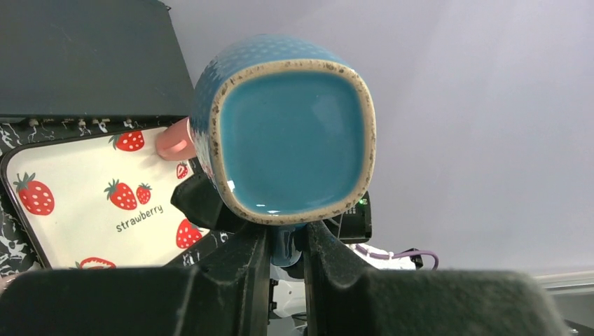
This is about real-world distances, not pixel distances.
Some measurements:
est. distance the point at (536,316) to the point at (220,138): 0.081 metres
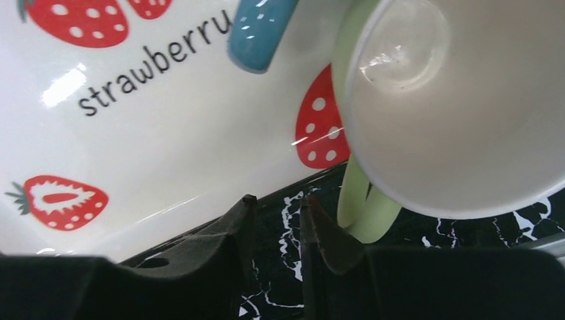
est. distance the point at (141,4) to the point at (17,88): 0.095 metres
